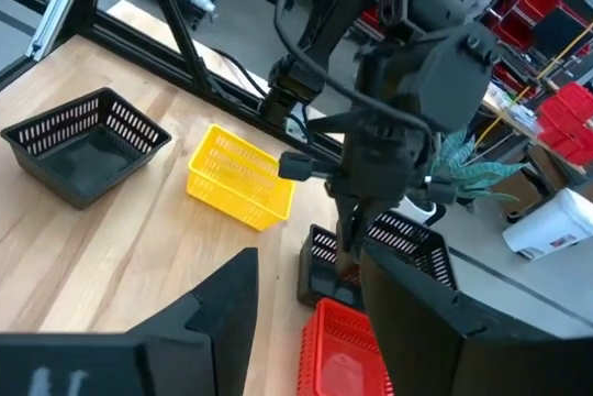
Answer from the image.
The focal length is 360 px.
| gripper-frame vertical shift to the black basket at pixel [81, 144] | down by 3.7 centimeters |
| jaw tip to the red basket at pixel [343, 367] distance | 39.4 centimeters |
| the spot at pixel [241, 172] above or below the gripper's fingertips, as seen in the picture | above |
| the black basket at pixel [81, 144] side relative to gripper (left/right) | left |
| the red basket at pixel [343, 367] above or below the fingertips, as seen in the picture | below |
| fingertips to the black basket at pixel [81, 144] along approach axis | 35.8 centimeters |
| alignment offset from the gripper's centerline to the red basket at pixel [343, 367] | right by 7.6 centimeters, down by 29.7 centimeters |
